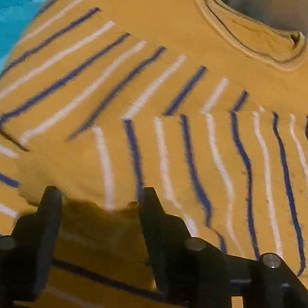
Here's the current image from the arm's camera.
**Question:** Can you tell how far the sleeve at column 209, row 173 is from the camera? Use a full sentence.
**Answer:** The sleeve at column 209, row 173 appears at a camera distance of 177 millimetres.

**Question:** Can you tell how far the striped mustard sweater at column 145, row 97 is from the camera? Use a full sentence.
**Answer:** The striped mustard sweater at column 145, row 97 appears at a camera distance of 184 millimetres.

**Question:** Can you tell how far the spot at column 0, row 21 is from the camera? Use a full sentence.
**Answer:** The spot at column 0, row 21 appears at a camera distance of 216 millimetres.

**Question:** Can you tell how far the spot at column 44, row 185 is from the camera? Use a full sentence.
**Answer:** The spot at column 44, row 185 appears at a camera distance of 156 millimetres.

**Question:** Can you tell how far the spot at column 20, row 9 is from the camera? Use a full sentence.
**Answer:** The spot at column 20, row 9 appears at a camera distance of 228 millimetres.

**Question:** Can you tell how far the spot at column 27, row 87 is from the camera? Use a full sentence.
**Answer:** The spot at column 27, row 87 appears at a camera distance of 172 millimetres.

